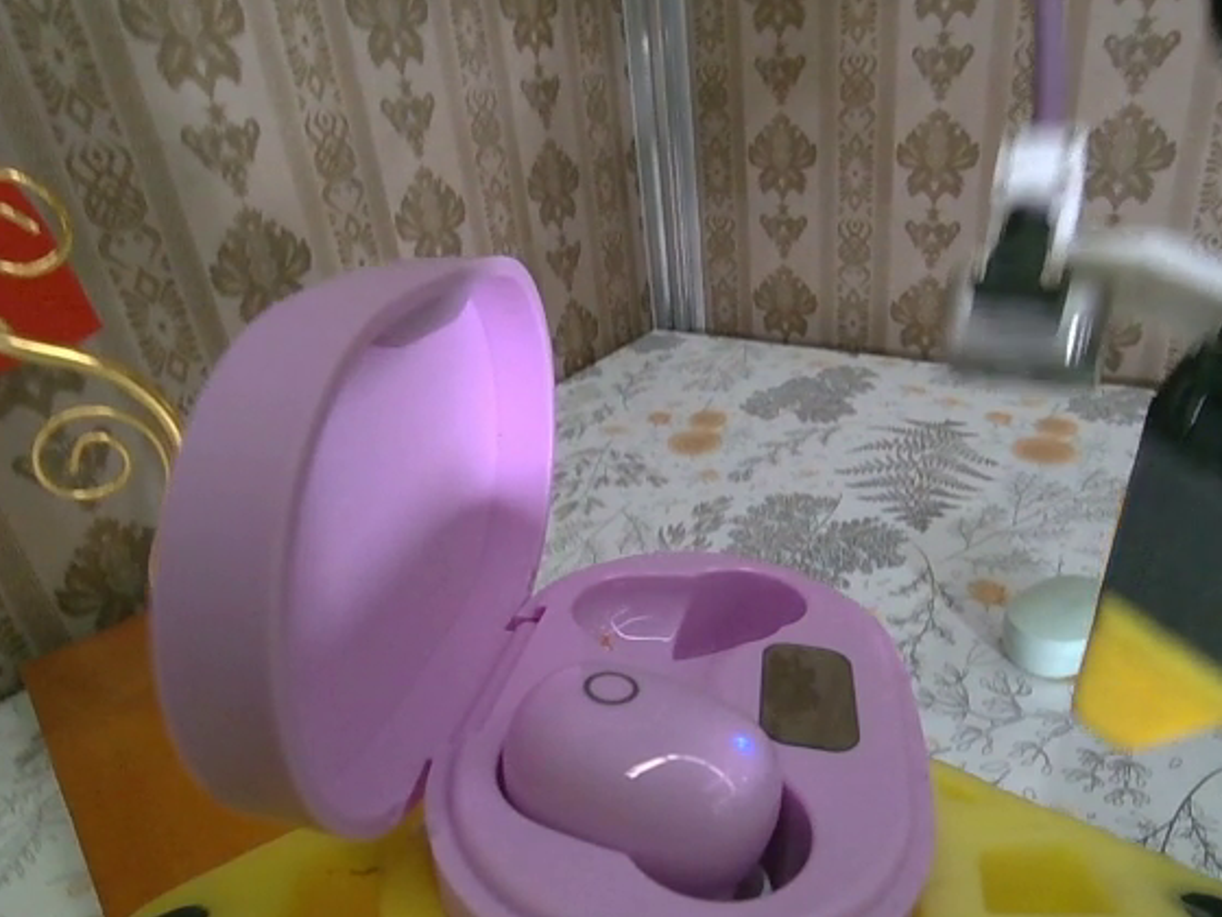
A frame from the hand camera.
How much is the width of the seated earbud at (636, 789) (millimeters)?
13

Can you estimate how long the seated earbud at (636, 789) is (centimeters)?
2.0

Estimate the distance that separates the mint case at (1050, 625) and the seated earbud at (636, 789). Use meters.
0.357

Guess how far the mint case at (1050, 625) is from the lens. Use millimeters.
371

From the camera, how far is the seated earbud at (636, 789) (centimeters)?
5.8

